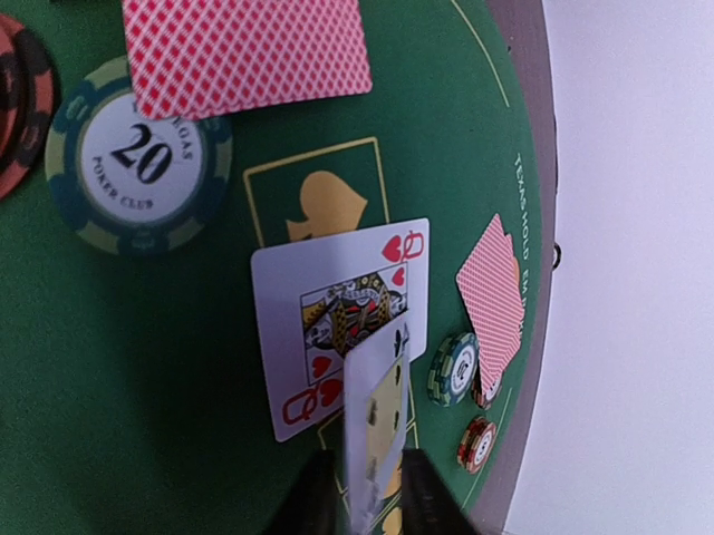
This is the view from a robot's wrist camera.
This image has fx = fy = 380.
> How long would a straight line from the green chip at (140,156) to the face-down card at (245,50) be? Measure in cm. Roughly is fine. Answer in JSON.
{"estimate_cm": 3}
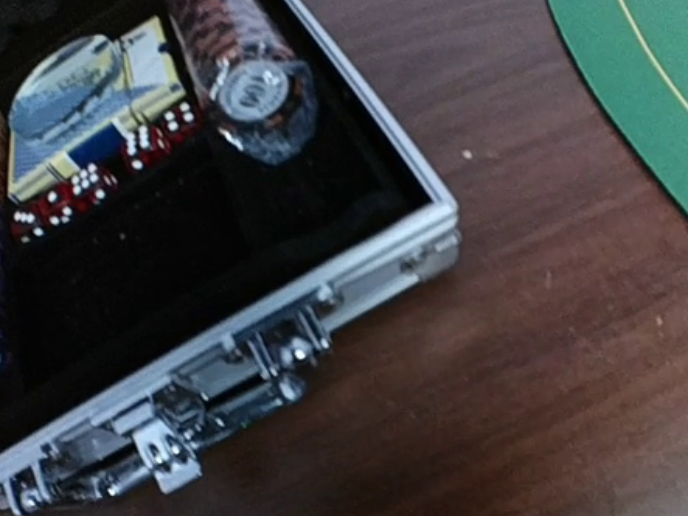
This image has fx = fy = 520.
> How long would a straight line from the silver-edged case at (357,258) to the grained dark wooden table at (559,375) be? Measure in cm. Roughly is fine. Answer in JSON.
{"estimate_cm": 7}
